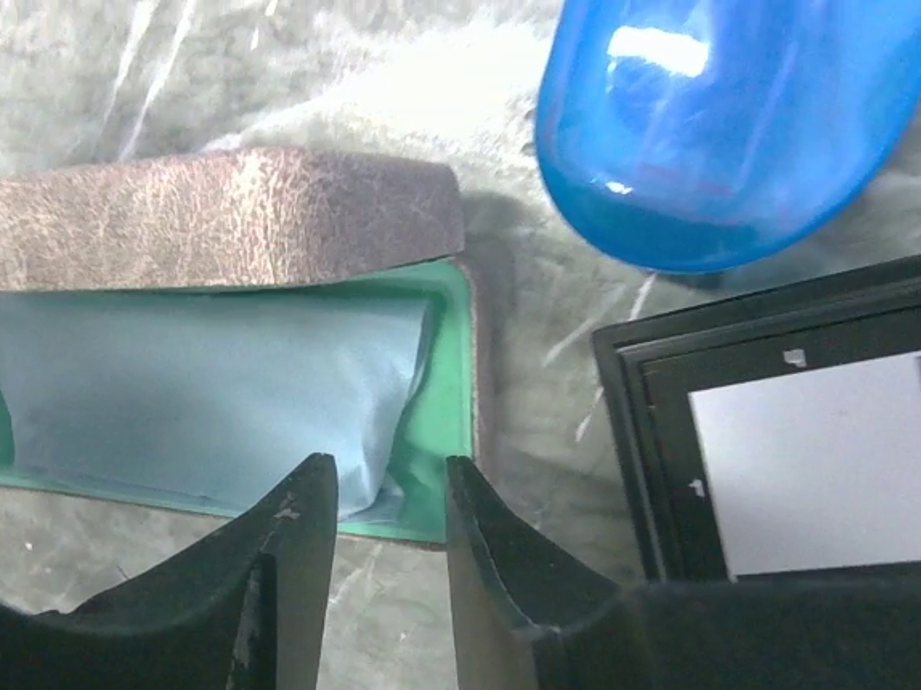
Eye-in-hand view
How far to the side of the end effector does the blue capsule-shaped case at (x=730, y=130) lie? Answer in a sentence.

The lateral offset of the blue capsule-shaped case at (x=730, y=130) from the gripper fingertips is 5.4 centimetres right.

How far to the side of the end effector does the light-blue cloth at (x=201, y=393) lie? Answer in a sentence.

The lateral offset of the light-blue cloth at (x=201, y=393) from the gripper fingertips is 4.9 centimetres left.

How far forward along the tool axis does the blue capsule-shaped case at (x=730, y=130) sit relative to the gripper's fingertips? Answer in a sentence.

The approach depth from the fingertips to the blue capsule-shaped case at (x=730, y=130) is about 1.6 centimetres.

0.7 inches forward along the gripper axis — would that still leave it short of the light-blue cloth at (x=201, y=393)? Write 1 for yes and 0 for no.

1

